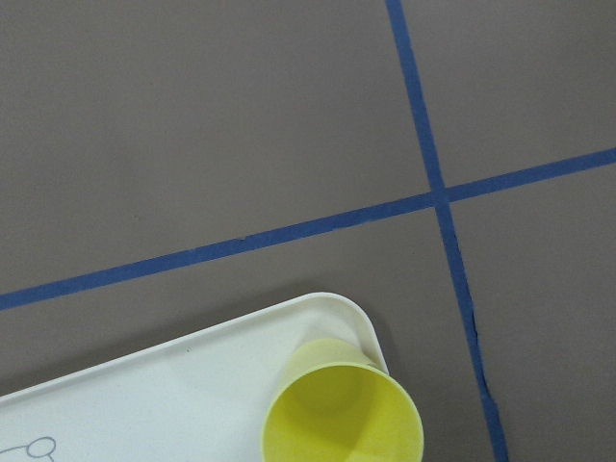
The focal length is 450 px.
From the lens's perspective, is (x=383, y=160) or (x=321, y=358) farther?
(x=383, y=160)

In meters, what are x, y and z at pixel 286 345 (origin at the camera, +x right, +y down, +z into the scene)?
(-0.014, 0.073, 0.291)

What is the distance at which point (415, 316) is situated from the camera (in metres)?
0.296

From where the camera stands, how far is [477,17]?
0.963ft

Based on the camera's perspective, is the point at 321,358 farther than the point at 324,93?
No

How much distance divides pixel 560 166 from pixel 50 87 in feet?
1.103

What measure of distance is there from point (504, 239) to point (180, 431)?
0.247m

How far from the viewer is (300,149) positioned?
0.291 m

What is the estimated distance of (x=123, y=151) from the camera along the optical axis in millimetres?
287

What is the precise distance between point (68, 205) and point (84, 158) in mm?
32

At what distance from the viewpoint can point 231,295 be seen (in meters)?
0.291

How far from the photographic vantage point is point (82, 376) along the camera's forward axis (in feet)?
0.936

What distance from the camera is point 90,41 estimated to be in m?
0.284

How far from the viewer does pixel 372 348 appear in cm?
28.6

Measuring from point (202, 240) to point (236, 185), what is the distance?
1.64 inches

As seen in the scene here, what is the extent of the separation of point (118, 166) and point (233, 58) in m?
0.101

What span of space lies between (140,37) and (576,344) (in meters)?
0.351

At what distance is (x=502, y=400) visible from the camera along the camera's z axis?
30.0 cm

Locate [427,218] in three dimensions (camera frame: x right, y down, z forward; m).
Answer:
(0.079, -0.010, 0.295)

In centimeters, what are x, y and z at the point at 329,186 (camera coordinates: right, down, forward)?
(1.4, -3.1, 29.2)
